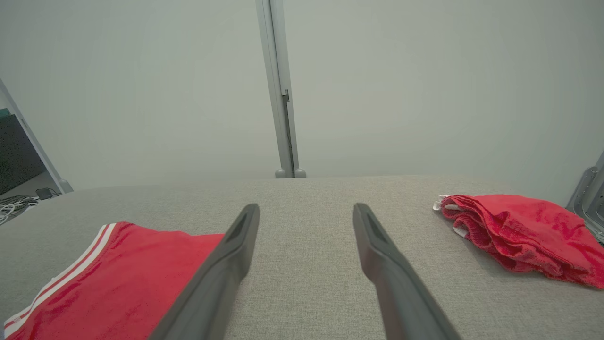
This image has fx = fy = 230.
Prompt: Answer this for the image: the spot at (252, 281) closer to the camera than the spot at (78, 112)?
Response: yes

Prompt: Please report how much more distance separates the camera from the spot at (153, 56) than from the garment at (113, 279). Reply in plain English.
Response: Approximately 45.4cm.

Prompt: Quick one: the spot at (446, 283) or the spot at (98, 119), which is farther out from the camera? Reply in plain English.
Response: It would be the spot at (98, 119).

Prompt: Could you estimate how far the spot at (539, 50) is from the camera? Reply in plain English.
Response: The camera is 56.7cm from the spot at (539, 50).

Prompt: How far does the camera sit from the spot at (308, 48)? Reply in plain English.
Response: Depth: 63.9cm.

